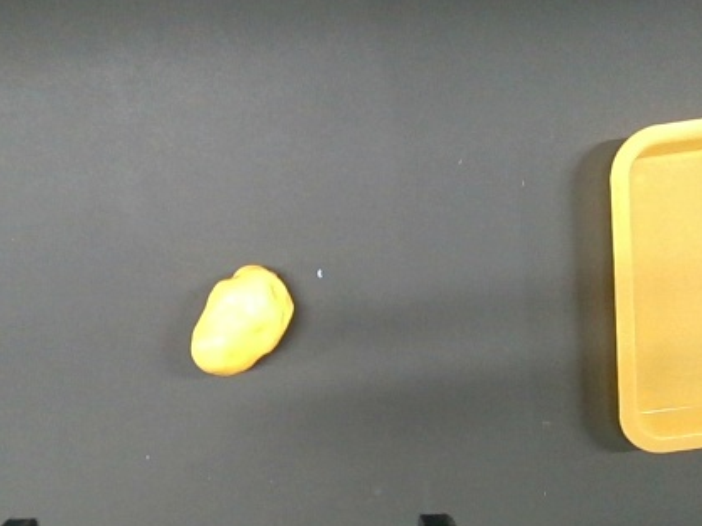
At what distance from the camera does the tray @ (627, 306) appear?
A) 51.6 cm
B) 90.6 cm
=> A
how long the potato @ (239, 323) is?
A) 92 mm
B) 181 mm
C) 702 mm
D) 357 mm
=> A
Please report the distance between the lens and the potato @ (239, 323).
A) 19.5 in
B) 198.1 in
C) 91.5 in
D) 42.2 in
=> A
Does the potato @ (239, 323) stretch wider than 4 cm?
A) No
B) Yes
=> B
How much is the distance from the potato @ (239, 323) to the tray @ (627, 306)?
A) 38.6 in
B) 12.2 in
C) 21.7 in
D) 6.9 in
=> B
